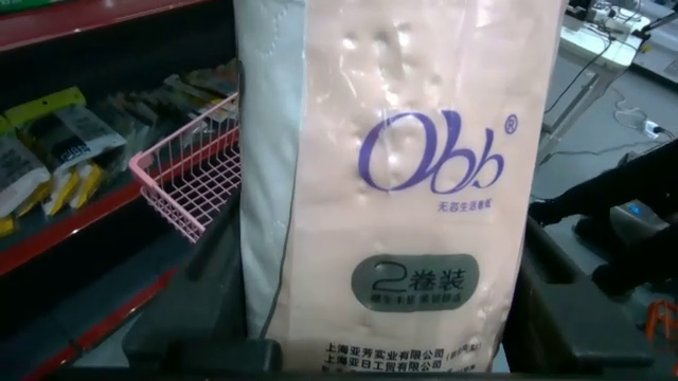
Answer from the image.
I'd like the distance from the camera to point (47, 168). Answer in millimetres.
745

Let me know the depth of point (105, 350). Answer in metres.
1.041

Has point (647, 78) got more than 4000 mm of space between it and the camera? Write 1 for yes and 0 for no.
0

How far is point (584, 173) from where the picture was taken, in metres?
1.915

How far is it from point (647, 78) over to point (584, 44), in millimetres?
2167

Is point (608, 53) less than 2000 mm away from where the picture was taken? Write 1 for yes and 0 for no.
1

